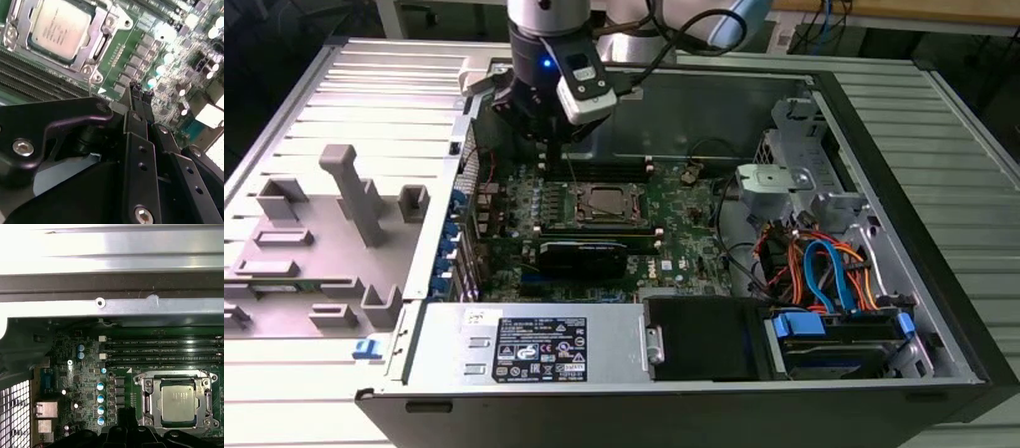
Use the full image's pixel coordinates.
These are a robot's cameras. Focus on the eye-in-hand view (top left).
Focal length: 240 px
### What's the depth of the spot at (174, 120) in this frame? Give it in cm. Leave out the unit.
24.3

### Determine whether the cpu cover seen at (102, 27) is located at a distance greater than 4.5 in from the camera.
Yep

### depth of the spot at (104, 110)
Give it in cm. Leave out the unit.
11.6

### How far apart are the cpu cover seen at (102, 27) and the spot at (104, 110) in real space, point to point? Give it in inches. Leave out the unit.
4.1

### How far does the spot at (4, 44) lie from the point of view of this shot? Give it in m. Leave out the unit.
0.203

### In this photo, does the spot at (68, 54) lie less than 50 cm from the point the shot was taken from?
Yep

